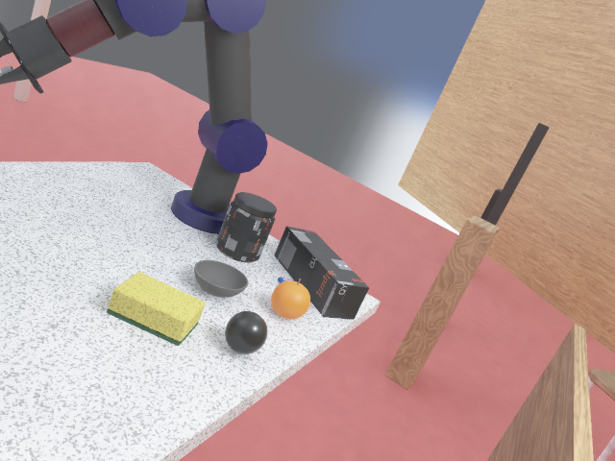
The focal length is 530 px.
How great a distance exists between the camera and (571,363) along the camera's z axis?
0.76 m

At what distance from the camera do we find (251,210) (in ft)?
3.11

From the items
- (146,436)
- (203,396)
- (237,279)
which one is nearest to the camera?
(146,436)

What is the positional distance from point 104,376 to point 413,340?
66.37 inches

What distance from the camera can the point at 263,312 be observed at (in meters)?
0.84

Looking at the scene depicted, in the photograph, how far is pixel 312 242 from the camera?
1026mm

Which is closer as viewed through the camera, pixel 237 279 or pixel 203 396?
pixel 203 396

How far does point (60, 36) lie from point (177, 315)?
0.46m

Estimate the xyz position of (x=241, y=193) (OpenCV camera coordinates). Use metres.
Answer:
(-0.122, -0.069, 0.992)

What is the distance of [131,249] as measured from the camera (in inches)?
34.09

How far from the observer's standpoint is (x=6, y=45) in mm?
810

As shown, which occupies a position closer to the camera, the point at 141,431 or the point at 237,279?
the point at 141,431

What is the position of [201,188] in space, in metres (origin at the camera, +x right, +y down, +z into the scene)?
(-0.207, -0.082, 1.048)

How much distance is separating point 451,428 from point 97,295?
1.68 metres

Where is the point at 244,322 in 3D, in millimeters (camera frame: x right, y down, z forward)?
(-82, 119, 694)

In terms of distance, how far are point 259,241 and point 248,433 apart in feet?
2.75

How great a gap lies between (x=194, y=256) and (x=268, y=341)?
23.9 cm

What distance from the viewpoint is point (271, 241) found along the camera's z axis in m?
1.14

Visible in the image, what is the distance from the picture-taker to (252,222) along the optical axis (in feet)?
3.12

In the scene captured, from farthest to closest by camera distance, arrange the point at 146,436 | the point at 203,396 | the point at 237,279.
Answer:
the point at 237,279 → the point at 203,396 → the point at 146,436

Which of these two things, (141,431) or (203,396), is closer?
(141,431)

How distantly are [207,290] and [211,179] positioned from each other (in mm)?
293

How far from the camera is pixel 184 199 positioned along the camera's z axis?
106.5 cm
